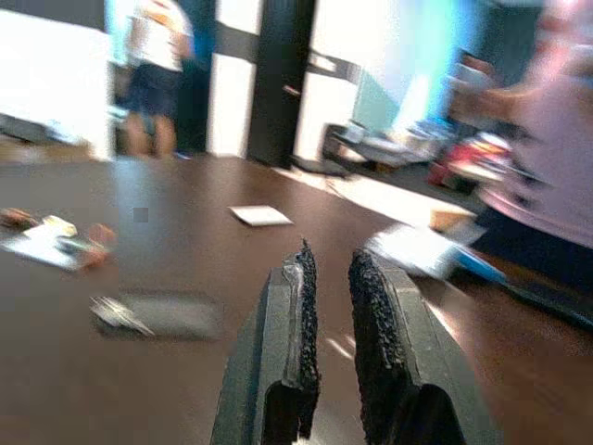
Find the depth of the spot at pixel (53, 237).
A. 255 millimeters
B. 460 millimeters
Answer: B.
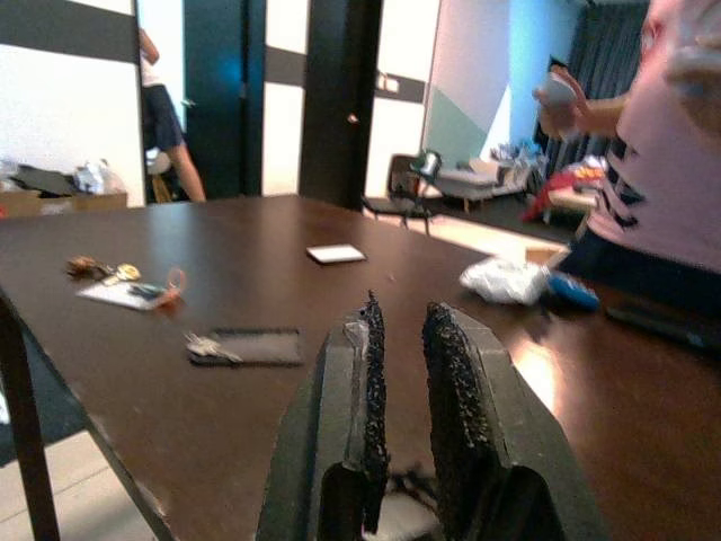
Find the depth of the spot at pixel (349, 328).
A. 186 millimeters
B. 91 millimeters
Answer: B.
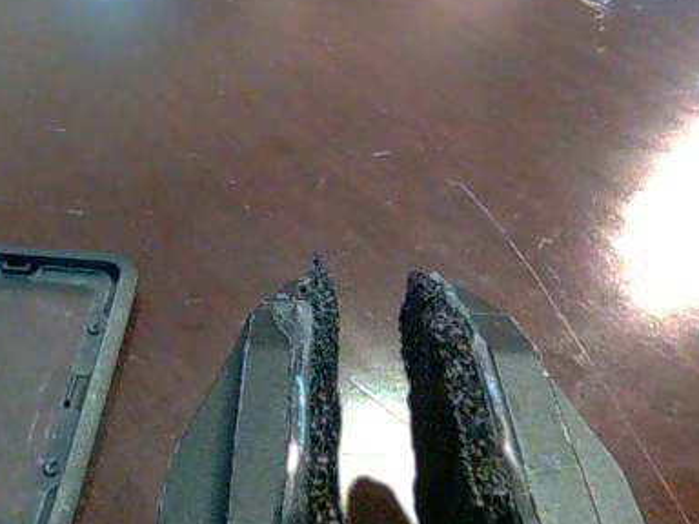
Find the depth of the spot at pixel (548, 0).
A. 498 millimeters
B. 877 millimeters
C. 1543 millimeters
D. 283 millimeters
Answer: D.
